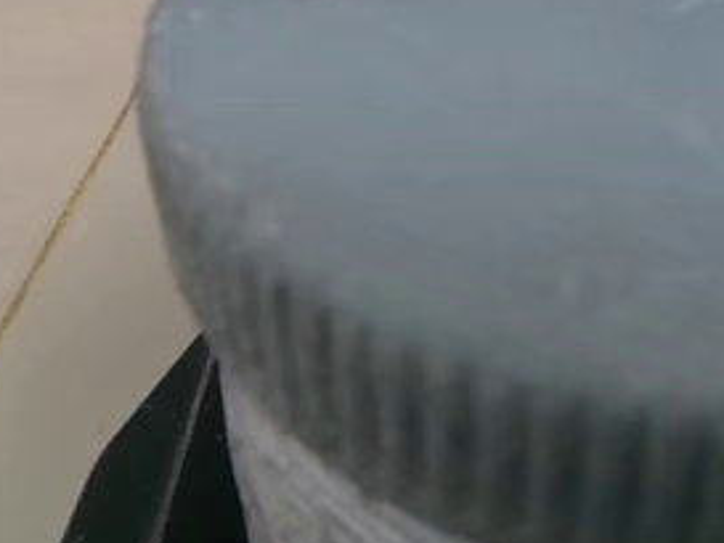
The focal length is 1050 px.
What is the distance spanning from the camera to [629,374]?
0.154 ft

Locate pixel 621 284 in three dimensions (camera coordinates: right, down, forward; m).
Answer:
(0.012, 0.001, 0.049)

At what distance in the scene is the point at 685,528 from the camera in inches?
1.95

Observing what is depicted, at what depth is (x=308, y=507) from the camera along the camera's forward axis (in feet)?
0.20

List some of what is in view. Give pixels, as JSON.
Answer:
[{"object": "lid", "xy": [709, 152]}]

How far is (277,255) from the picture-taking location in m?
0.05

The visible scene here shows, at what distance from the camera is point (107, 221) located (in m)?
0.34

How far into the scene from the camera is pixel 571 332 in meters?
0.05

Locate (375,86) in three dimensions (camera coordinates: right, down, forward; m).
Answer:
(0.001, -0.011, 0.059)

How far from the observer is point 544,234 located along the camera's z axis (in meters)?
0.05

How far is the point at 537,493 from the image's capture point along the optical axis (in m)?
0.05
